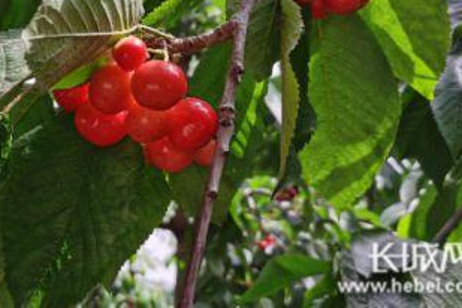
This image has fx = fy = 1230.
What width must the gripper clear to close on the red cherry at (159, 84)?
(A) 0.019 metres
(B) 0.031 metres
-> A
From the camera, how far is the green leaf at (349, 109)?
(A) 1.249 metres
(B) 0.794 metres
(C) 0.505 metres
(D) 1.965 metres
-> C
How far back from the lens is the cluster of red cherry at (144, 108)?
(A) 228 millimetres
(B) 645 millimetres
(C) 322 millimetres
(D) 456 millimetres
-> D
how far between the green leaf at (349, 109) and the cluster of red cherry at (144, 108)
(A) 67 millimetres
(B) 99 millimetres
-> B
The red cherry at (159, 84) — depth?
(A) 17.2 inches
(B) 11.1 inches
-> A
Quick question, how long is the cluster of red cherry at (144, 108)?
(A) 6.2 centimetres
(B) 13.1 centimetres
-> A
